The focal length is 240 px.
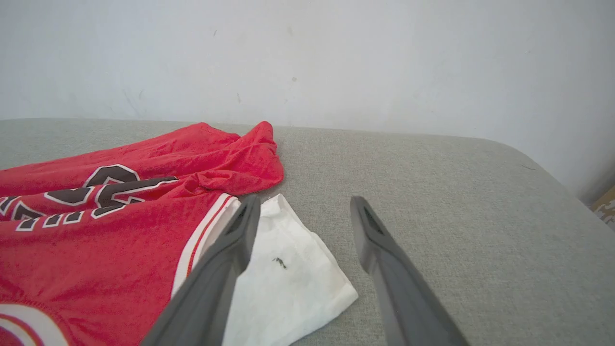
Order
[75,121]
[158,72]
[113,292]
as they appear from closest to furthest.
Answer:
[113,292], [75,121], [158,72]

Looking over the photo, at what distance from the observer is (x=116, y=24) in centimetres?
45.6

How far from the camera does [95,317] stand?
158 mm

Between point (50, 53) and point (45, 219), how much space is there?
54.8cm

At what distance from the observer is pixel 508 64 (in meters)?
0.45

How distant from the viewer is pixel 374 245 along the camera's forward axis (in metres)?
0.08

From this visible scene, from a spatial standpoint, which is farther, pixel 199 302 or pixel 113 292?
pixel 113 292

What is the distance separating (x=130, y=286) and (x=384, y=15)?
20.45 inches

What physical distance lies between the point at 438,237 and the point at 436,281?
0.05 metres

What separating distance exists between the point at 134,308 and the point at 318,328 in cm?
13.1

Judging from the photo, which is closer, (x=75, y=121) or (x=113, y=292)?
(x=113, y=292)

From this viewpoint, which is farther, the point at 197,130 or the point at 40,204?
the point at 197,130

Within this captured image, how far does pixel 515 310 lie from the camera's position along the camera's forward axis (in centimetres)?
18.1

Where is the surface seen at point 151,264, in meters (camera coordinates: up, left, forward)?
(-0.073, 0.121, 0.185)

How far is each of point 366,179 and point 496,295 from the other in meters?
0.16

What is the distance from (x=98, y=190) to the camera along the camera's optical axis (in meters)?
0.23

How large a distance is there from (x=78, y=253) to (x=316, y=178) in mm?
231

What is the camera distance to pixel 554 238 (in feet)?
0.80

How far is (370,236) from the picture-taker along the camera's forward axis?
83 mm

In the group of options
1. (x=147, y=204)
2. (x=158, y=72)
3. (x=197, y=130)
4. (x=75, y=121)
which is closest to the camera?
(x=147, y=204)

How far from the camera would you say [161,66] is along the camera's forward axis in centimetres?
50.4

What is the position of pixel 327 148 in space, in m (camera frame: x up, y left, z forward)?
(0.035, -0.034, 0.357)

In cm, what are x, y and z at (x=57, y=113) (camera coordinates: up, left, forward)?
(15.0, 64.0, 59.1)
